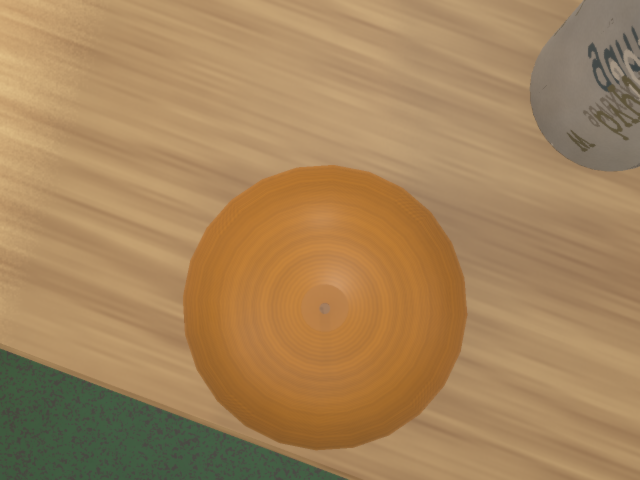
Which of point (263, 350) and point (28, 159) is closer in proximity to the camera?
point (263, 350)

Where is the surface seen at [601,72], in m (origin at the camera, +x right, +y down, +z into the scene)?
(0.071, -0.042, 0.215)

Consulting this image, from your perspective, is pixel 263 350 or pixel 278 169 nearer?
pixel 263 350

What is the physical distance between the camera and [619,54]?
0.201m

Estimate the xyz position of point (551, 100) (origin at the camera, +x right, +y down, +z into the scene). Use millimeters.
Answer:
(70, -42, 258)

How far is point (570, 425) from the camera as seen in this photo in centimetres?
27.8

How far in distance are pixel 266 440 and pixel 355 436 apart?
0.064m

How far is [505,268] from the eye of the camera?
282 mm

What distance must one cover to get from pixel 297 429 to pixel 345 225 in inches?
2.13

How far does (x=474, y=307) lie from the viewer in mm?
281

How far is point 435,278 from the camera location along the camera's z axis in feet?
0.715

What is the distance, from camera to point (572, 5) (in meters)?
0.287

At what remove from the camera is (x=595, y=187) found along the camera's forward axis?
28.3cm

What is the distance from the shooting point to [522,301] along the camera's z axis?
281 millimetres

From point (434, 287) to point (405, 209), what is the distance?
0.073 ft

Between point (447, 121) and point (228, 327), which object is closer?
point (228, 327)

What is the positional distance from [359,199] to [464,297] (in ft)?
0.140

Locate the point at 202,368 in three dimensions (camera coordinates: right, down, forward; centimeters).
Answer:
(-3.1, 3.4, 22.7)

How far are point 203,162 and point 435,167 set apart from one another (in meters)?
0.078

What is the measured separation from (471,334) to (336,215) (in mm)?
89

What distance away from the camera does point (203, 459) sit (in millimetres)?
1138
